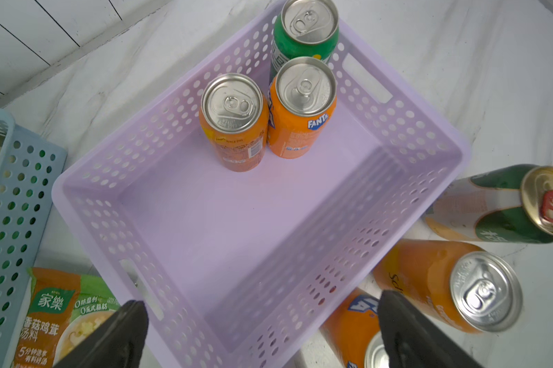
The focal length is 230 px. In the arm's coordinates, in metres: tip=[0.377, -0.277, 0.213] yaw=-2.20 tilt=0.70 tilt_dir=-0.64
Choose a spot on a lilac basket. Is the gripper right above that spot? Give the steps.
Lilac basket: at (249, 250)
Going straight down, the gripper lands at: (247, 258)
Offset right in the picture ≈ 0.002 m
Offset up in the picture ≈ 0.009 m
Picture right, in the arm's axes = (cos(yaw), sin(yaw)) = (cos(-2.20), sin(-2.20)) = (-0.589, -0.808)
Picture up, in the arm's axes = (-sin(yaw), cos(yaw)) = (0.808, -0.589)
Move = offset right × picture right + offset up × picture up = 0.002 × (-0.589, -0.808) + 0.009 × (0.808, -0.589) = (0.006, -0.007) m
Goal = tip + move = (0.377, -0.277) + (0.006, -0.007) = (0.383, -0.284) m
Length of the move = √(0.006² + (-0.007)²) = 0.009 m
Lined up (within 0.02 m)? 0.009 < 0.02, so yes
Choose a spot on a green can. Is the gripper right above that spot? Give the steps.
Green can: at (307, 20)
Going straight down, the gripper lands at: (247, 258)
Offset right in the picture ≈ 0.056 m
Offset up in the picture ≈ 0.209 m
Picture right, in the arm's axes = (cos(yaw), sin(yaw)) = (cos(-2.20), sin(-2.20)) = (-0.589, -0.808)
Picture up, in the arm's axes = (-sin(yaw), cos(yaw)) = (0.808, -0.589)
Move = offset right × picture right + offset up × picture up = 0.056 × (-0.589, -0.808) + 0.209 × (0.808, -0.589) = (0.136, -0.168) m
Goal = tip + move = (0.377, -0.277) + (0.136, -0.168) = (0.513, -0.445) m
Length of the move = √(0.136² + (-0.168)²) = 0.216 m
Lined up (within 0.02 m)? 0.216 ≥ 0.02, so no
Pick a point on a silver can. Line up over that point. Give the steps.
Silver can: at (485, 288)
Going straight down, the gripper lands at: (247, 258)
Offset right in the picture ≈ 0.179 m
Offset up in the picture ≈ -0.011 m
Picture right, in the arm's axes = (cos(yaw), sin(yaw)) = (cos(-2.20), sin(-2.20)) = (-0.589, -0.808)
Picture up, in the arm's axes = (-sin(yaw), cos(yaw)) = (0.808, -0.589)
Move = offset right × picture right + offset up × picture up = 0.179 × (-0.589, -0.808) + (-0.011) × (0.808, -0.589) = (-0.114, -0.138) m
Goal = tip + move = (0.377, -0.277) + (-0.114, -0.138) = (0.263, -0.415) m
Length of the move = √((-0.114)² + (-0.138)²) = 0.179 m
Already lined up (within 0.02 m)? 0.179 ≥ 0.02, so no
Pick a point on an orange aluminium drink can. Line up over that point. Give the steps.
Orange aluminium drink can: at (233, 116)
Going straight down, the gripper lands at: (247, 258)
Offset right in the picture ≈ -0.011 m
Offset up in the picture ≈ 0.119 m
Picture right, in the arm's axes = (cos(yaw), sin(yaw)) = (cos(-2.20), sin(-2.20)) = (-0.589, -0.808)
Picture up, in the arm's axes = (-sin(yaw), cos(yaw)) = (0.808, -0.589)
Move = offset right × picture right + offset up × picture up = -0.011 × (-0.589, -0.808) + 0.119 × (0.808, -0.589) = (0.103, -0.061) m
Goal = tip + move = (0.377, -0.277) + (0.103, -0.061) = (0.480, -0.338) m
Length of the move = √(0.103² + (-0.061)²) = 0.120 m
Already lined up (within 0.02 m)? 0.120 ≥ 0.02, so no
